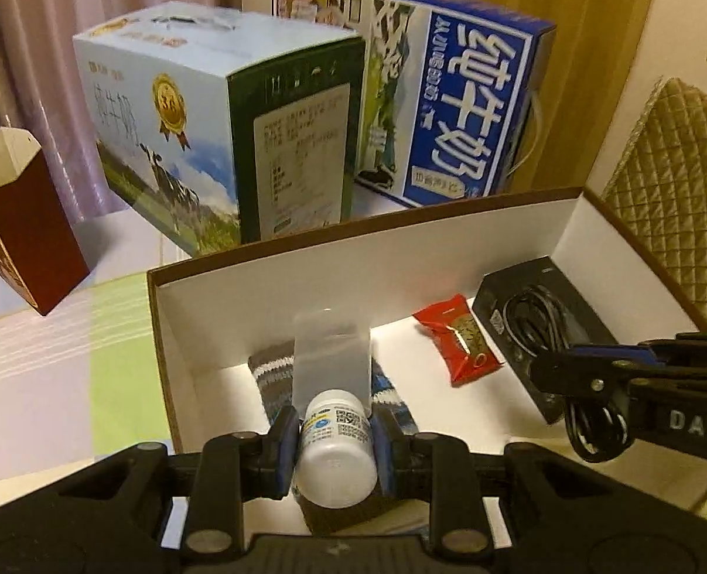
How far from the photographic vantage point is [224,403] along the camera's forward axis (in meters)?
0.297

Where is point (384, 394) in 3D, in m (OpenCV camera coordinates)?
(0.021, 0.071, 0.285)

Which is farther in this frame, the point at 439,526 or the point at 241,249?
the point at 241,249

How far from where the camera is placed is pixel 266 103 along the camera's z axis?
253mm

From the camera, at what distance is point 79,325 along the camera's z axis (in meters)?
0.335

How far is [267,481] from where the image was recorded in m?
0.098

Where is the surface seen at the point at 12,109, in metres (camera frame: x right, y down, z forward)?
(-0.923, -0.507, 0.852)

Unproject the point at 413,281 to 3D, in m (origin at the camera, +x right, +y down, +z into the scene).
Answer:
(0.045, -0.004, 0.327)

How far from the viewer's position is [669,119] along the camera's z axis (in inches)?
21.66

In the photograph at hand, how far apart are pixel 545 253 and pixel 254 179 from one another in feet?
0.864

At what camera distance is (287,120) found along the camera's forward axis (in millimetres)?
275

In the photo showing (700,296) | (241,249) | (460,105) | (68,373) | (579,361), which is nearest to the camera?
(579,361)

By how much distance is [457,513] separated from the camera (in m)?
0.067

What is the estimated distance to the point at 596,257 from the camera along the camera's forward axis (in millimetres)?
335

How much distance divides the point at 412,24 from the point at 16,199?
360 mm

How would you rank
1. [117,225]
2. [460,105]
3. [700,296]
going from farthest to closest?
[700,296], [117,225], [460,105]

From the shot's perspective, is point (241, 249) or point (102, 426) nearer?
point (241, 249)

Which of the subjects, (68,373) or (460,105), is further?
(460,105)

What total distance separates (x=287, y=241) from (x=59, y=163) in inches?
46.78

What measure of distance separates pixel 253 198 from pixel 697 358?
0.924 feet

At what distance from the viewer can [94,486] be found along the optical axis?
0.238ft

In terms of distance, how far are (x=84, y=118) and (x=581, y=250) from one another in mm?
1251

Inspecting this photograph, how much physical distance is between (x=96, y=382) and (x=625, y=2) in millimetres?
887
